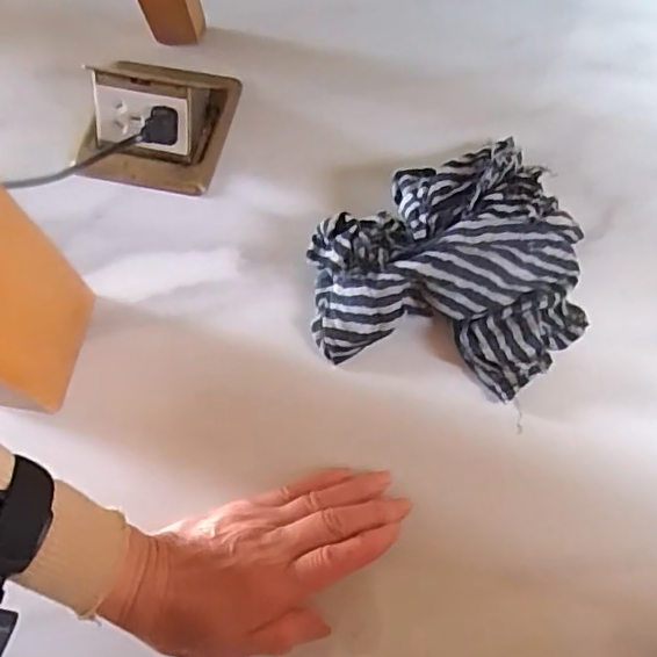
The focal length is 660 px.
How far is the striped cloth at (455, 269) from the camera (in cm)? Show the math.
Opposite edges: (306, 255), (577, 256)
Physical span ≈ 18.4 cm
Span in pixels = sqrt((577 - 306)^2 + (256 - 255)^2) = 271 px
Distance from the camera = focal length * physical span / span in pixels = 660 * 18.4 / 271 = 44.8 cm
